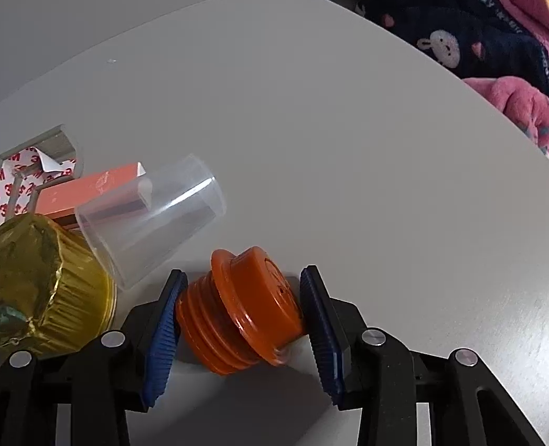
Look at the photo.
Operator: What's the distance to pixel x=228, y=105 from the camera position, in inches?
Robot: 7.6in
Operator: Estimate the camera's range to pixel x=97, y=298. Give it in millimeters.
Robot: 122mm
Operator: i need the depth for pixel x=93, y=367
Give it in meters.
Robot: 0.062m
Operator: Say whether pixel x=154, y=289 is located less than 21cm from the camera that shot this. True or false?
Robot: true
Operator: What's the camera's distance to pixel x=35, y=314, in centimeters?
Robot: 9.6cm
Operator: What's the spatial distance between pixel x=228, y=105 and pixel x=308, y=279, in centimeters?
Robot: 13.3cm
